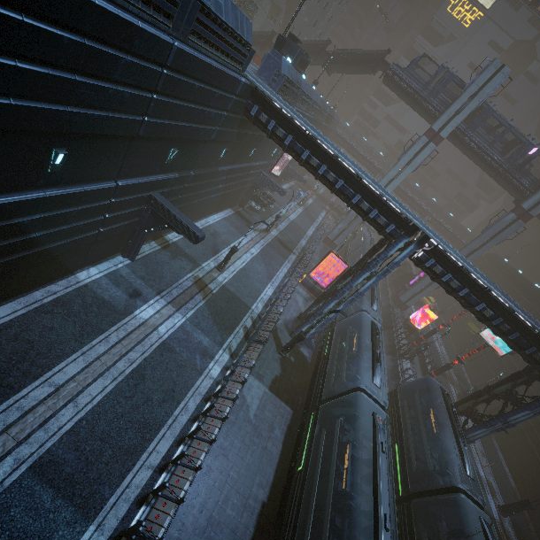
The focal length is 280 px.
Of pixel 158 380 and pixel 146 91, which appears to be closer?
pixel 146 91

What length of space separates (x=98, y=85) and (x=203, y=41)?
17.4ft

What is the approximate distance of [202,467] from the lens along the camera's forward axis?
1115 cm

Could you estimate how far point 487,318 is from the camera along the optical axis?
1744 cm

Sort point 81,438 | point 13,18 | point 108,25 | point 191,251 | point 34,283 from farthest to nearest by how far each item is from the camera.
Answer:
point 191,251
point 34,283
point 81,438
point 108,25
point 13,18

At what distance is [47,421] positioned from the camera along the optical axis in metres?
10.3

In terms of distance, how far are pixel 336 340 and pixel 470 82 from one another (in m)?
32.2

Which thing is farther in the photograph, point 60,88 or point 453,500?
point 453,500

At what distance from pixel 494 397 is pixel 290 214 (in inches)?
1217

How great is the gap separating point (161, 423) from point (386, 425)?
53.6 feet

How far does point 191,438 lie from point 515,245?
304 feet

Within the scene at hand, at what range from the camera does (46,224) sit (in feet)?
34.8

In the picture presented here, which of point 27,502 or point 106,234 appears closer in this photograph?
point 27,502

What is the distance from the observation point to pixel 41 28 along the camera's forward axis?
6.30 meters

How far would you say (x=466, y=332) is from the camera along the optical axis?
46.7 m

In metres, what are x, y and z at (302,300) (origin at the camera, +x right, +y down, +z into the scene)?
(3.11, 2.94, 27.24)

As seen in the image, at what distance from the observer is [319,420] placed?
15.2 metres

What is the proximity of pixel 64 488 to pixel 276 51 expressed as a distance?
25.6 meters

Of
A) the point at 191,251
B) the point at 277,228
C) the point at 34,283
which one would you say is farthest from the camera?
the point at 277,228

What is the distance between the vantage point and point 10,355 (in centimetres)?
1098

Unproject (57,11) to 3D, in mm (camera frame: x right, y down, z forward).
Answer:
(-4798, -5817, 6322)

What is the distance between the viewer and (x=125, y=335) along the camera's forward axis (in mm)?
14352

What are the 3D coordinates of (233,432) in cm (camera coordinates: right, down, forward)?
(-184, 815, 1426)
